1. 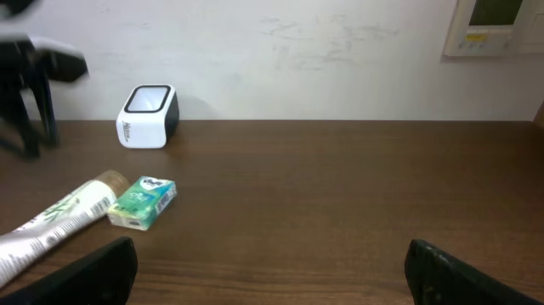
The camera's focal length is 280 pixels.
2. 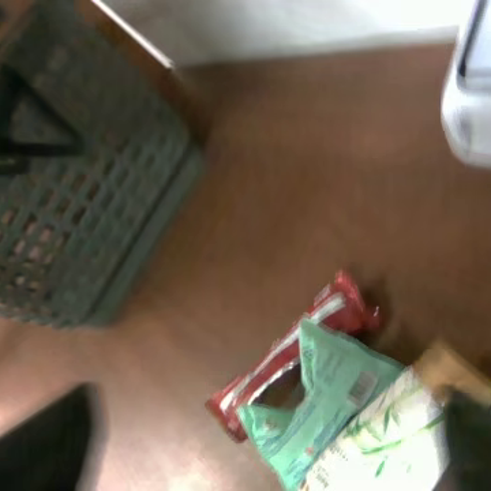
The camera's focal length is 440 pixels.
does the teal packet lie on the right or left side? right
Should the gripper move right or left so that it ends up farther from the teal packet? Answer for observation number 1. right
